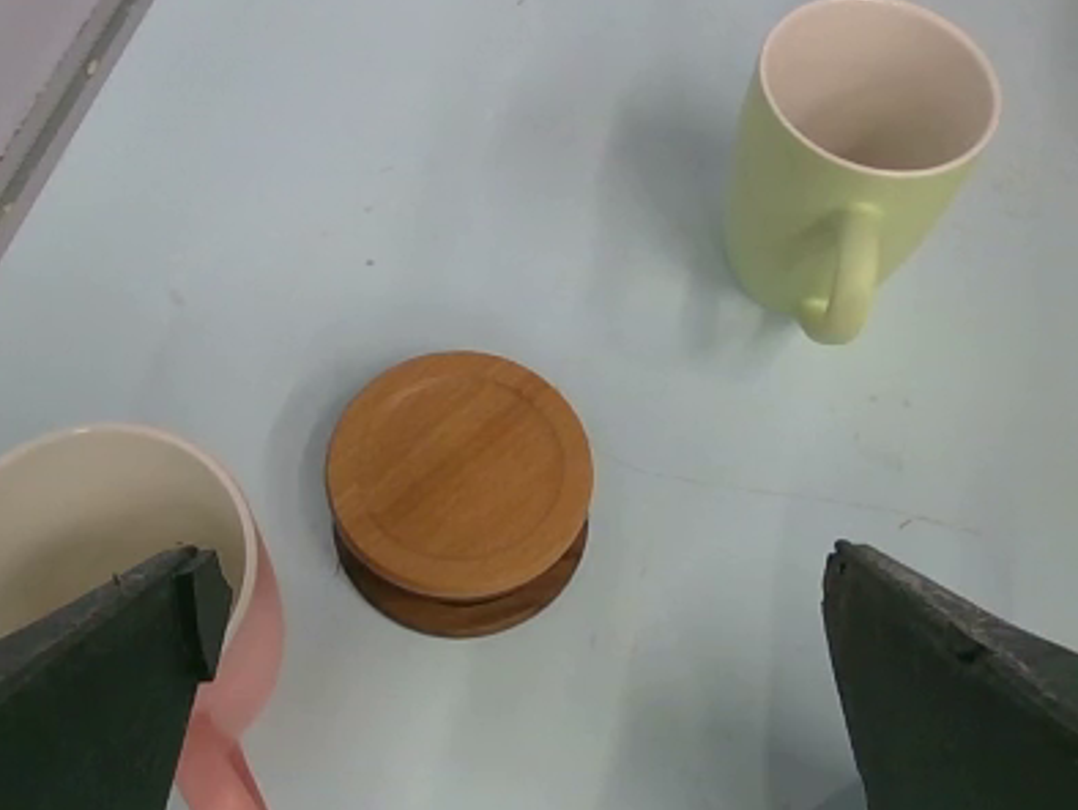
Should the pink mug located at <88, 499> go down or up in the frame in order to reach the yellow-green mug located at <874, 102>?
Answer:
up
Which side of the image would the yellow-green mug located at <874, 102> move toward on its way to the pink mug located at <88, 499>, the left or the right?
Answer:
left
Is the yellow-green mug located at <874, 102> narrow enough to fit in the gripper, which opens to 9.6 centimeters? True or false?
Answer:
true
